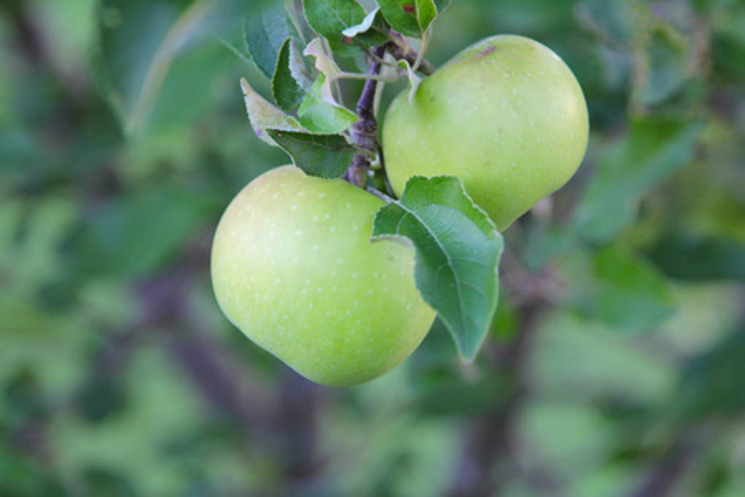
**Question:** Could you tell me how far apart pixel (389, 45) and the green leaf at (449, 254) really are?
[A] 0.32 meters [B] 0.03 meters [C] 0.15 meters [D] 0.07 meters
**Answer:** D

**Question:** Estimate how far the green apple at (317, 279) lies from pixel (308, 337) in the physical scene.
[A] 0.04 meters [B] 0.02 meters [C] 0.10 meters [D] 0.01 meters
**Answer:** B

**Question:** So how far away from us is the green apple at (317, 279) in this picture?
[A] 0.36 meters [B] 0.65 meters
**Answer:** A

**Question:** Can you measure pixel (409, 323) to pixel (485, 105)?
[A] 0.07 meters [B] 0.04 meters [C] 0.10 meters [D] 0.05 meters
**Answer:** A

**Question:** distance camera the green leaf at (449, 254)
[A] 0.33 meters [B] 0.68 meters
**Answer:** A

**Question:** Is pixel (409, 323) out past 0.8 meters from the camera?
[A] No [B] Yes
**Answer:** A

